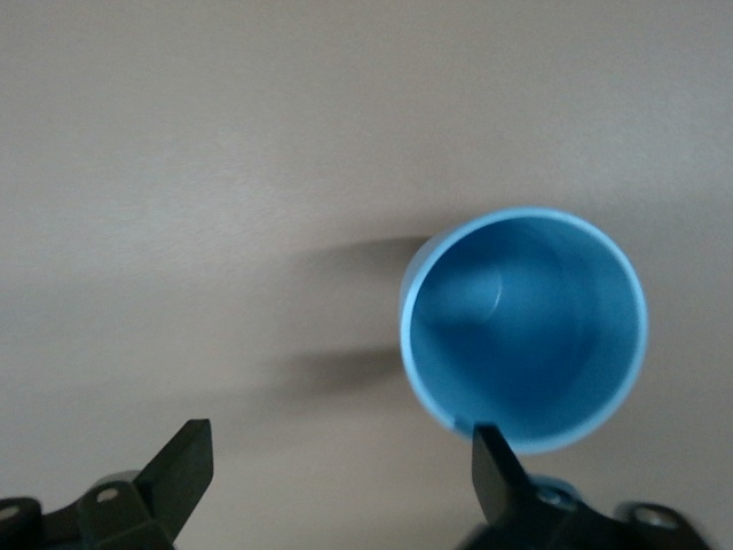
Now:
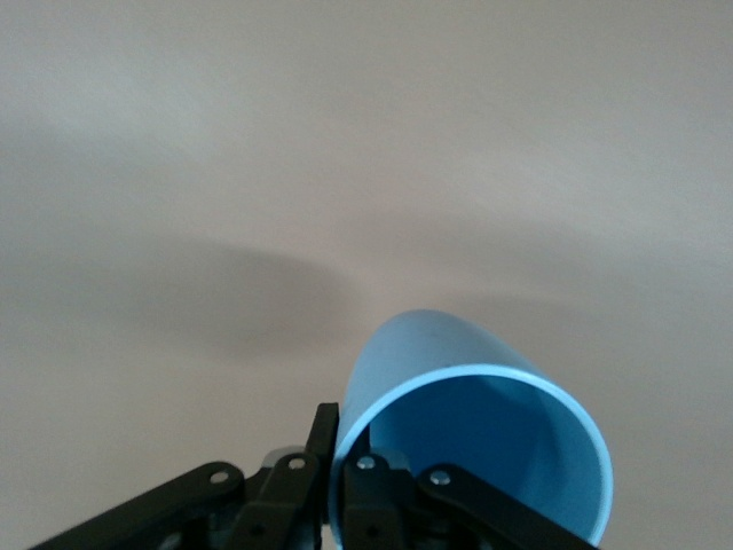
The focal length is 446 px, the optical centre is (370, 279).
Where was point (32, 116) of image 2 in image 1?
[382, 165]
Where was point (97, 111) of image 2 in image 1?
[450, 137]
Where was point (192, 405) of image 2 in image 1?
[615, 447]
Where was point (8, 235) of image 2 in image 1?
[378, 308]
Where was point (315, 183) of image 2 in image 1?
[704, 140]
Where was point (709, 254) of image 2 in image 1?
out of view
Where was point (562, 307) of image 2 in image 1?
out of view
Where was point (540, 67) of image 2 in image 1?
out of view
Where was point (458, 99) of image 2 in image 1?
out of view
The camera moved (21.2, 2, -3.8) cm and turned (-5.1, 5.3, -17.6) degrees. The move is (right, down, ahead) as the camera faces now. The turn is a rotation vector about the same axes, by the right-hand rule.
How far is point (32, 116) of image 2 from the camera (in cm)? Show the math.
Match in image 1: (382, 165)
Lens distortion: small
Corrected for the turn = (382, 165) rotated by (5.1, -5.3, 17.6) degrees = (382, 125)
Disparity in x = 382 - 32 = 350 px
Pixels from centre = 382 - 370 = 12 px
Depth = (focal length * move right - pixels from centre * move ahead) / disparity = (446 * 21.2 - 12 * (-3.8)) / 350 = (9455.2 - (-45.6)) / 350 = 9500.8 / 350 = 27.1 cm
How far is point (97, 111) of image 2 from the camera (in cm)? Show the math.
Match in image 1: (450, 137)
Lens distortion: small
Corrected for the turn = (450, 137) rotated by (5.1, -5.3, 17.6) degrees = (456, 121)
Disparity in x = 456 - 97 = 359 px
Pixels from centre = 456 - 370 = 86 px
Depth = (focal length * move right - pixels from centre * move ahead) / disparity = (446 * 21.2 - 86 * (-3.8)) / 359 = (9455.2 - (-326.8)) / 359 = 9782 / 359 = 27.2 cm
